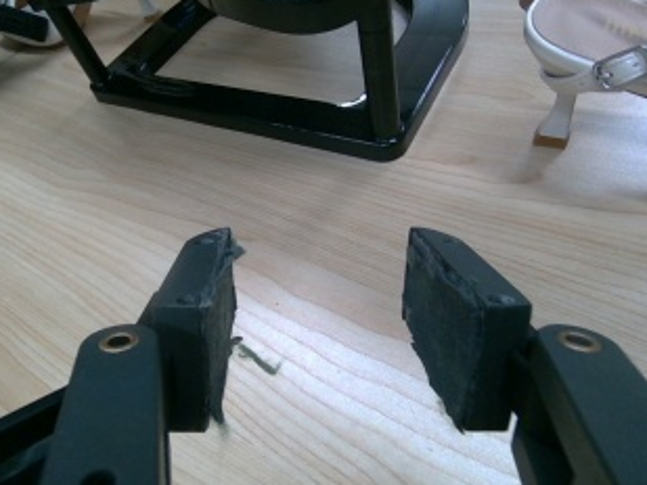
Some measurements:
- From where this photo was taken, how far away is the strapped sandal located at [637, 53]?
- 17.3 centimetres
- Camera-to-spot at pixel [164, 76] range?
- 36.4 centimetres
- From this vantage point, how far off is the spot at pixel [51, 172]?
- 31.9 centimetres
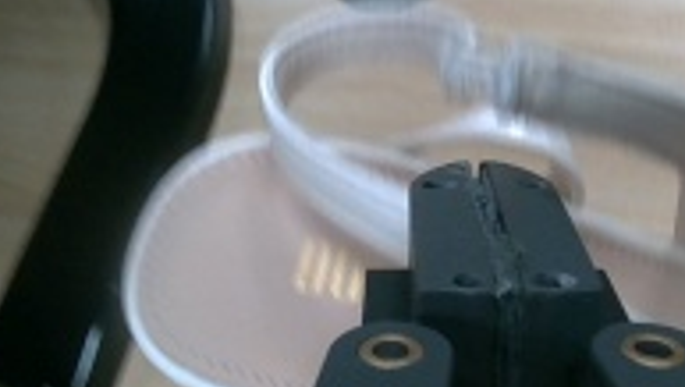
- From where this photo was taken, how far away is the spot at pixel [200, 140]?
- 23.7 centimetres
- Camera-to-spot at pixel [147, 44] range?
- 25.4 centimetres
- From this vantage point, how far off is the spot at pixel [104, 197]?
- 22.8 centimetres
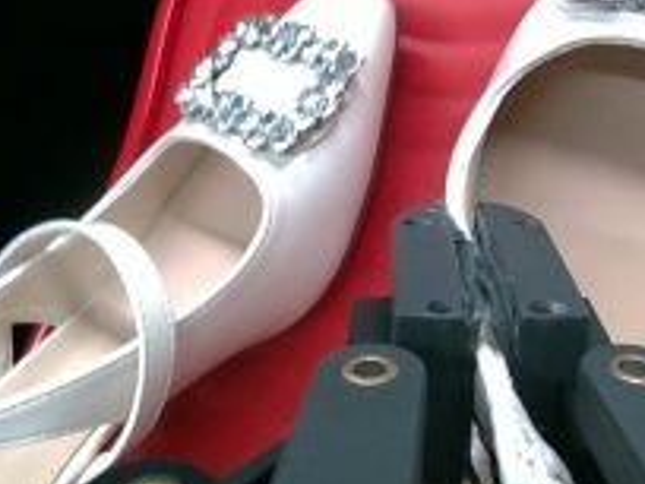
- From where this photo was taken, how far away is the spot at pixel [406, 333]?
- 8.1 centimetres
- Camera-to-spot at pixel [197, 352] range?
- 19.0 centimetres
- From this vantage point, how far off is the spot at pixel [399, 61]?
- 22.4 centimetres
